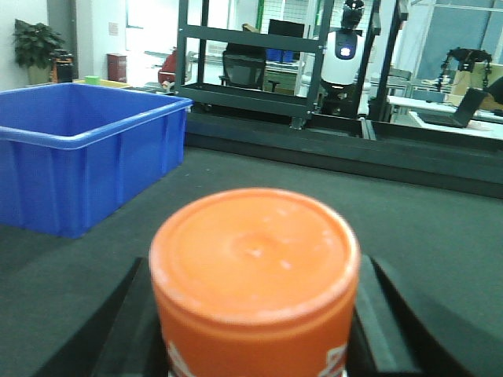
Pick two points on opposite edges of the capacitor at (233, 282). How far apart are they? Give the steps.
Real span ~ 4.2 cm
Endpoints: (152, 282), (357, 282)
Span in pixels = 357 - 152 = 205 px
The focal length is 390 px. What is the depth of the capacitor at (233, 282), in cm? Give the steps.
Distance from the camera = focal length * real span / span in pixels = 390 * 4.2 / 205 = 8.0 cm
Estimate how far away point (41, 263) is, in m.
0.574
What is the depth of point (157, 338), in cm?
8.2
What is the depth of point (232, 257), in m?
0.082
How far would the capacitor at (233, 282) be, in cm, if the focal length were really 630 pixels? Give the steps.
Distance from the camera = focal length * real span / span in pixels = 630 * 4.2 / 205 = 12.9 cm
